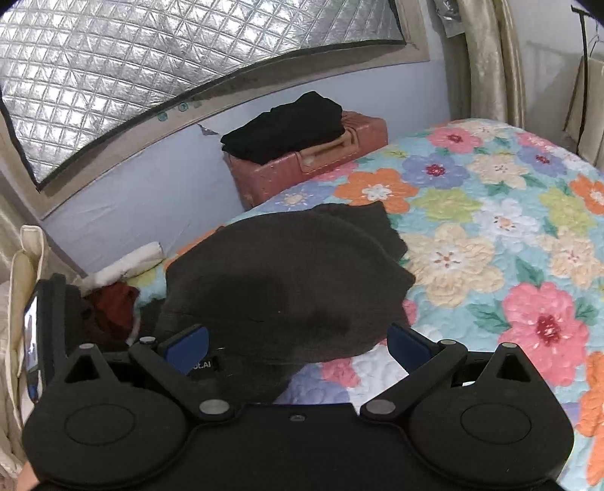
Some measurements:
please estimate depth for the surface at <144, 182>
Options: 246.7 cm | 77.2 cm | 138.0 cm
77.2 cm
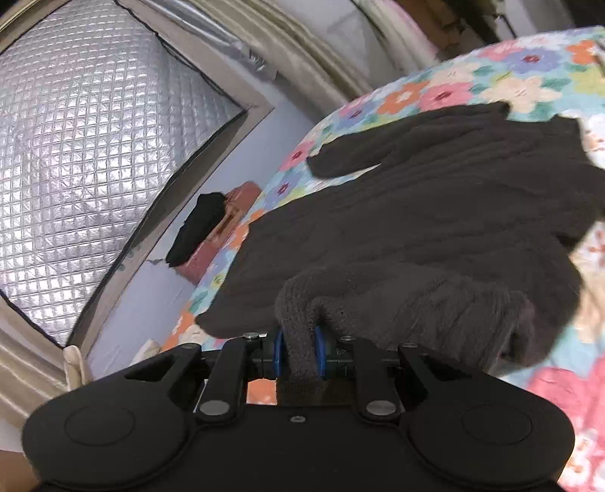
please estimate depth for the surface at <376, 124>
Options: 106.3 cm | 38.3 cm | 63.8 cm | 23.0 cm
63.8 cm
